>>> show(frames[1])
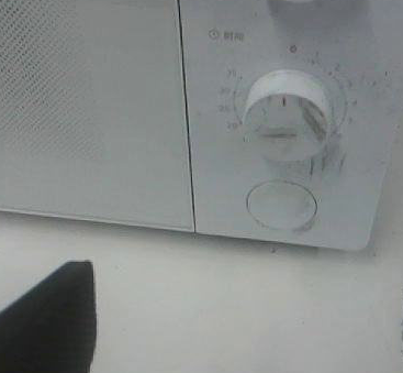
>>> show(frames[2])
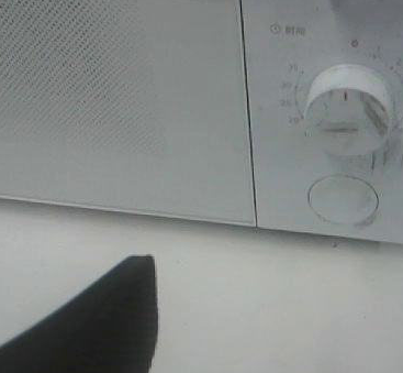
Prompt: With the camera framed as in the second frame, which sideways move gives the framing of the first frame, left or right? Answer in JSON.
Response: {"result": "right"}

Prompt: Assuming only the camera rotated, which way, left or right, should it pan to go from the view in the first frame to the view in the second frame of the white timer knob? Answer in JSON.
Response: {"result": "left"}

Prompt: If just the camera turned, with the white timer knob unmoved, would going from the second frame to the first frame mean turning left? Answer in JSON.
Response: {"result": "no"}

